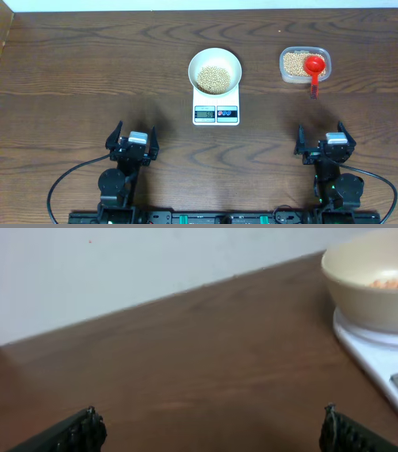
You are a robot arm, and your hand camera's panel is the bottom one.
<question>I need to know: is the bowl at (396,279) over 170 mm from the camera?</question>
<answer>Yep.</answer>
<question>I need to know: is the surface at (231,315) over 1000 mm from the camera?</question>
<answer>Nope.</answer>
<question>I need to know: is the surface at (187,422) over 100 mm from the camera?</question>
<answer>Yep.</answer>
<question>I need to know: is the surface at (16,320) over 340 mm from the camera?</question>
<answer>Yep.</answer>
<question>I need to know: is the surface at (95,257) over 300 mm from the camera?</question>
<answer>Yep.</answer>
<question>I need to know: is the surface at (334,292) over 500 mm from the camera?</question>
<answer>Nope.</answer>
